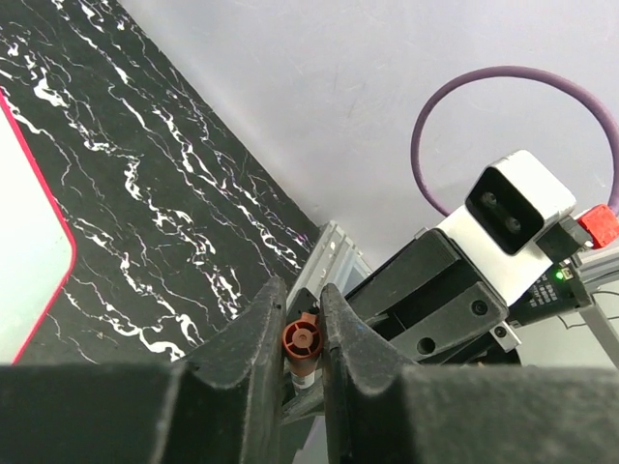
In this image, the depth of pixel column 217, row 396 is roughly 0.044 m.
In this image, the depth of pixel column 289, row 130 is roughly 0.733 m.
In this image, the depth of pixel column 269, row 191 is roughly 0.740 m.
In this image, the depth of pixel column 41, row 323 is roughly 0.399 m.
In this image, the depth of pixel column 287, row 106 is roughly 0.708 m.
